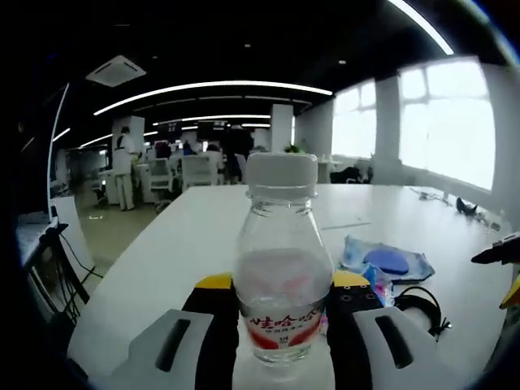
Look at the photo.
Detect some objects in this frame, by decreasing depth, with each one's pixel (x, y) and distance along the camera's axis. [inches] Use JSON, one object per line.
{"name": "green potted plant", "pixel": [291, 148], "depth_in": 142.1}
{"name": "white office chair", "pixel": [197, 170], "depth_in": 94.3}
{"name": "white office chair", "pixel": [161, 179], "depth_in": 94.1}
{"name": "white office chair", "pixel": [241, 160], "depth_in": 80.8}
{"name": "blue wet wipes pack", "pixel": [400, 266], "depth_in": 10.8}

